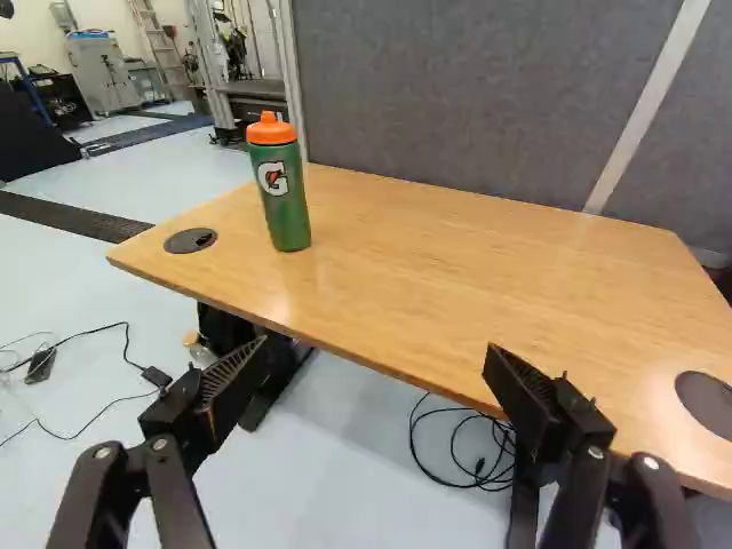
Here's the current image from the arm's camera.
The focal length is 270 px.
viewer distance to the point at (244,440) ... 90.2 centimeters
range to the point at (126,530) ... 9.3 centimeters
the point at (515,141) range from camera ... 67.1 centimeters
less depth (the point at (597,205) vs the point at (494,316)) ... the point at (494,316)
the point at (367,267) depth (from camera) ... 49.0 centimeters
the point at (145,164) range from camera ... 296.0 centimeters
